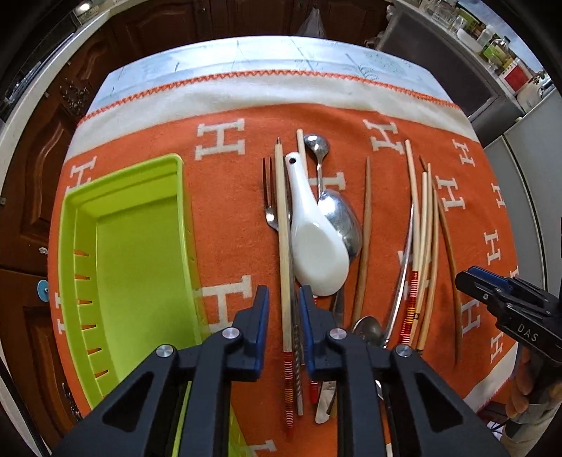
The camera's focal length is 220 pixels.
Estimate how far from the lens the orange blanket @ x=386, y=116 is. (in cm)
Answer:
21.3
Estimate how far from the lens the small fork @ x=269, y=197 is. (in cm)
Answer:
17.3
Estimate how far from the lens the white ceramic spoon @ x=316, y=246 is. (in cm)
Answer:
14.7
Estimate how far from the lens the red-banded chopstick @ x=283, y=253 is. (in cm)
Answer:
15.3
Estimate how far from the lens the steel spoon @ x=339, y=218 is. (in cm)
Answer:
16.4
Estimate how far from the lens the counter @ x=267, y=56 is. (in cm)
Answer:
22.7
